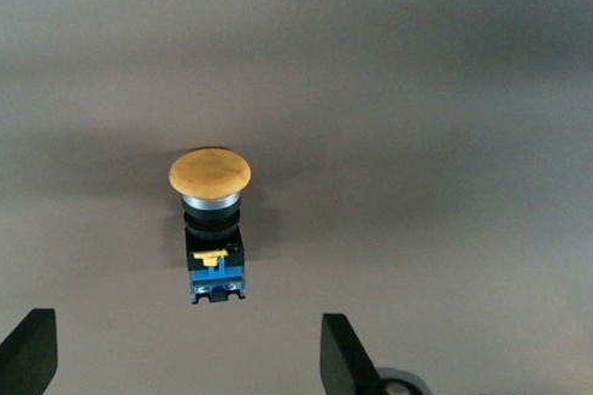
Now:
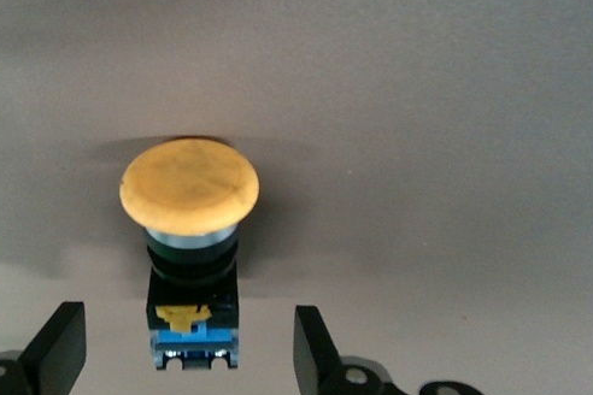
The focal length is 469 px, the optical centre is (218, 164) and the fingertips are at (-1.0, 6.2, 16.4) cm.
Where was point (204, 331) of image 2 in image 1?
[223, 269]
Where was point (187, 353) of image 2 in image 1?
[212, 289]
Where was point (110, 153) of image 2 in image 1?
[155, 161]
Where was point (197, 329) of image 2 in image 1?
[218, 268]
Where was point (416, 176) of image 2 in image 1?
[346, 164]
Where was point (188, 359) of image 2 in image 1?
[213, 294]
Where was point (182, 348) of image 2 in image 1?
[209, 284]
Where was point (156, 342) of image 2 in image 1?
[192, 280]
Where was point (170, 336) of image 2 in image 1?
[201, 275]
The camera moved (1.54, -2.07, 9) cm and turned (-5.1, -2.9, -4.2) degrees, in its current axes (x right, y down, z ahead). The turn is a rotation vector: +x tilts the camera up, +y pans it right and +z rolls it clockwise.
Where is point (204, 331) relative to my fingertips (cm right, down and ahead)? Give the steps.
In image 1: (223, 269)
Lens distortion: small
Corrected for the turn = (223, 269) rotated by (5.1, 2.9, 4.2) degrees = (240, 227)
Parallax in y = 227 - 331 = -104 px
Pixels from centre = 227 - 164 = 63 px
Depth = (focal length * move down - pixels from centre * move ahead) / parallax = (469 * (-2.07) - 63 * 9) / (-104) = (-970.83 - 567) / (-104) = -1537.83 / (-104) = 14.8 cm
Right of the camera = (x - centre x) * depth / focal length = (204 - 218) * 14.8 / 469 = -0.4 cm
Down from the camera = (y - centre y) * depth / focal length = (331 - 164) * 14.8 / 469 = 5.3 cm
Offset = (right, down, depth) - fingertips = (-0.4, 5.3, 14.8) - (-1.0, 6.2, 16.4) = (0.6, -0.9, -1.6) cm
Between the fingers? maybe
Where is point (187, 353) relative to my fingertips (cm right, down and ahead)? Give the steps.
In image 1: (212, 289)
Lens distortion: small
Corrected for the turn = (212, 289) rotated by (5.1, 2.9, 4.2) degrees = (228, 245)
Parallax in y = 245 - 353 = -108 px
Pixels from centre = 245 - 164 = 81 px
Depth = (focal length * move down - pixels from centre * move ahead) / parallax = (469 * (-2.07) - 81 * 9) / (-108) = (-970.83 - 729) / (-108) = -1699.83 / (-108) = 15.7 cm
Right of the camera = (x - centre x) * depth / focal length = (187 - 218) * 15.7 / 469 = -1.0 cm
Down from the camera = (y - centre y) * depth / focal length = (353 - 164) * 15.7 / 469 = 6.3 cm
Offset = (right, down, depth) - fingertips = (-1.0, 6.3, 15.7) - (-1.0, 6.2, 16.4) = (0.0, 0.1, -0.7) cm
Between the fingers? yes
